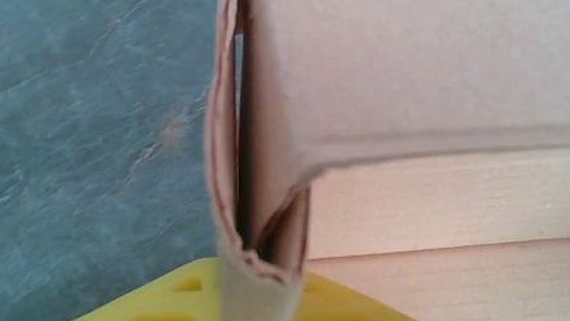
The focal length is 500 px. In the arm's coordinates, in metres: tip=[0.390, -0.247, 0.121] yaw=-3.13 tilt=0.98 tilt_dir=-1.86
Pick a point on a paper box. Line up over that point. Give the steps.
Paper box: at (448, 52)
Spot straight below the gripper: (135, 319)
Error right in the picture ≈ 0.009 m
Error up in the picture ≈ 0.025 m
Picture right, in the arm's axes = (cos(yaw), sin(yaw)) = (cos(-3.13), sin(-3.13)) = (-1.000, -0.012)
Picture up, in the arm's axes = (-sin(yaw), cos(yaw)) = (0.012, -1.000)
Move = error right × picture right + error up × picture up = 0.009 × (-1.000, -0.012) + 0.025 × (0.012, -1.000) = (-0.009, -0.025) m
Goal = tip + move = (0.390, -0.247) + (-0.009, -0.025) = (0.381, -0.272) m
Distance to move = √((-0.009)² + (-0.025)²) = 0.027 m
Lined up before moving (within 0.02 m)? 0.027 ≥ 0.02, so no
